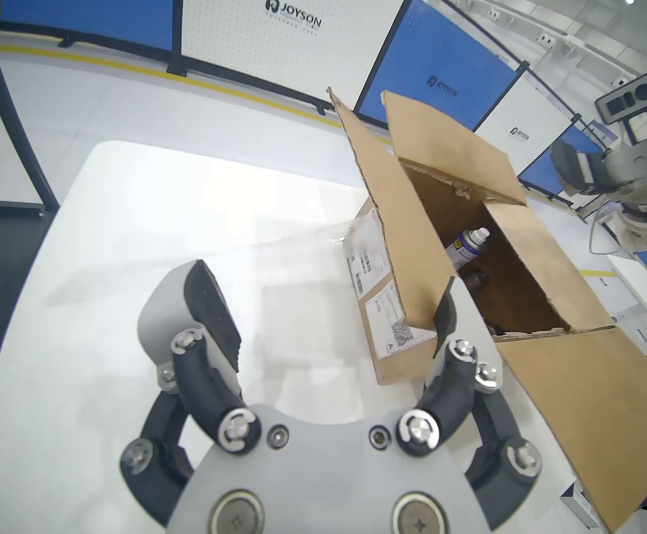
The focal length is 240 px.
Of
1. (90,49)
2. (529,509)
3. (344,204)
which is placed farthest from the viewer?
(90,49)

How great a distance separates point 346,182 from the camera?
1.78 meters

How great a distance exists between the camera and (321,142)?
1.98 metres

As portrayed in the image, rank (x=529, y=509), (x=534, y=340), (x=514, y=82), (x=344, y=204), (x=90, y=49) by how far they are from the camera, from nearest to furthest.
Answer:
(x=534, y=340)
(x=529, y=509)
(x=344, y=204)
(x=90, y=49)
(x=514, y=82)

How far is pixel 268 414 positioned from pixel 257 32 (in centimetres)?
245.5

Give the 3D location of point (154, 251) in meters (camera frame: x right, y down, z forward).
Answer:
(-0.209, -0.020, 0.281)

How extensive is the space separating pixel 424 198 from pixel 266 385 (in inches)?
12.95

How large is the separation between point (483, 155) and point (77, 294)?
582mm

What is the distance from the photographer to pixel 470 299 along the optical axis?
10.4cm

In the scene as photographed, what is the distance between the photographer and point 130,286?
0.820 feet

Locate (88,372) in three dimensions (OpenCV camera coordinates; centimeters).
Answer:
(-21.3, 9.3, 19.8)

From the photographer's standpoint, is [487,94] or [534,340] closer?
[534,340]

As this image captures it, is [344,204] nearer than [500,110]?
Yes

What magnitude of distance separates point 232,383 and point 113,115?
188.0cm

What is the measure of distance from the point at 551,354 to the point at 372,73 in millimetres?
2622

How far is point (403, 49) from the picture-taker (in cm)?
196.8

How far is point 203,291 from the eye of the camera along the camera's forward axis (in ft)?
0.32

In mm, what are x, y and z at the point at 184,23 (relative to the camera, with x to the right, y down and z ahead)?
(-1016, -1698, 1529)

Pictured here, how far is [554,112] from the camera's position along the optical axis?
273.7cm

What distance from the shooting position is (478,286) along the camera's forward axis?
41.9 cm

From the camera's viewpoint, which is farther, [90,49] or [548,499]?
[90,49]

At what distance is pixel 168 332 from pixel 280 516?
6.4cm

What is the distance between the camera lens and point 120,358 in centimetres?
21.3
